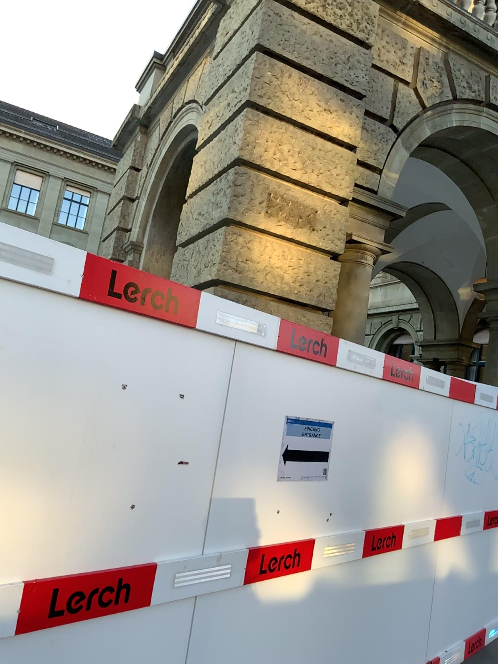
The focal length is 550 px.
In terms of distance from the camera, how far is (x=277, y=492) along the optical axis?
252 cm

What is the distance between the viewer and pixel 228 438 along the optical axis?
7.47ft

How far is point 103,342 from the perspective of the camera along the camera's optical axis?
182 cm

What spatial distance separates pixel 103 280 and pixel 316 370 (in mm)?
1281

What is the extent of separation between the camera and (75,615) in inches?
68.1

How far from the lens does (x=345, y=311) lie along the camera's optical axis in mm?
4953

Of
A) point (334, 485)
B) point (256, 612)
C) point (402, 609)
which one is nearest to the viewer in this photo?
point (256, 612)

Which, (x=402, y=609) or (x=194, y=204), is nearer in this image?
(x=402, y=609)

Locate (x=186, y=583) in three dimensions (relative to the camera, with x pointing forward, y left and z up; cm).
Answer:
(211, 23, -99)

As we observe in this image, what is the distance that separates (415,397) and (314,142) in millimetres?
2472

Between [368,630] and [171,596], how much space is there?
5.50 ft

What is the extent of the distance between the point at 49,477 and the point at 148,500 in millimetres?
414

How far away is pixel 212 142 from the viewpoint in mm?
4957

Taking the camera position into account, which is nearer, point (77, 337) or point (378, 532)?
point (77, 337)

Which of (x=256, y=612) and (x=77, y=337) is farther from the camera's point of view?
(x=256, y=612)

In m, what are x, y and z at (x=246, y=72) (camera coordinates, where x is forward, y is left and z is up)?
(4.71, 0.01, 2.15)

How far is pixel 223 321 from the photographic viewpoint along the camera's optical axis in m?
2.20

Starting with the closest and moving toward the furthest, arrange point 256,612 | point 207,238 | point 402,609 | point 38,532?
1. point 38,532
2. point 256,612
3. point 402,609
4. point 207,238

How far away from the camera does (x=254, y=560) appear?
7.88 ft

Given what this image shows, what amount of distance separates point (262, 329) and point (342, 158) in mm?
3134

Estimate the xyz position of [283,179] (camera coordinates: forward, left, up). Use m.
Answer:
(4.67, -0.29, 1.23)

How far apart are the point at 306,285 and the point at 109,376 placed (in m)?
3.10

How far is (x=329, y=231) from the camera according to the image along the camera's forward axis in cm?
487
